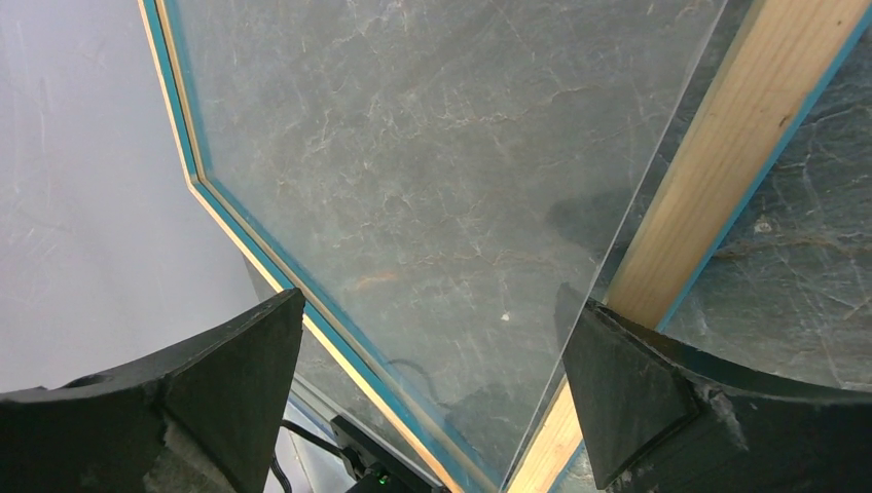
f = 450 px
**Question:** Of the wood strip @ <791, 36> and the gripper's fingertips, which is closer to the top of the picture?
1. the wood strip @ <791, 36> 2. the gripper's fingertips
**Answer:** 1

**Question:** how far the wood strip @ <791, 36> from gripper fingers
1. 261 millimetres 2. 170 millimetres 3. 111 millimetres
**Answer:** 3

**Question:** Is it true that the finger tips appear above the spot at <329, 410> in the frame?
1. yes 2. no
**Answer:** 1

